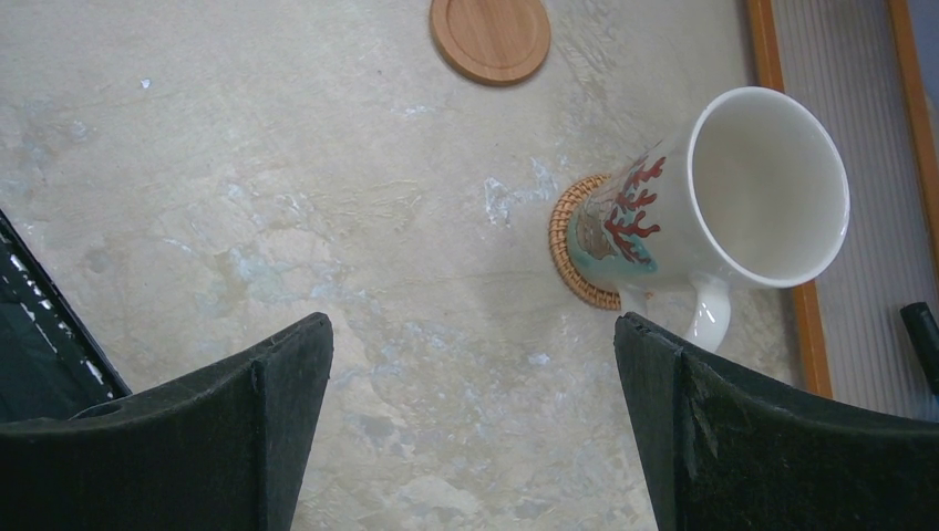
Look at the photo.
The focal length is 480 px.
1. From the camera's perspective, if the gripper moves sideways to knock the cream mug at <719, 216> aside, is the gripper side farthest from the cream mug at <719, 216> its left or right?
left
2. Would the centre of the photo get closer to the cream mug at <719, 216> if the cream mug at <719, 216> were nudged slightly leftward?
yes
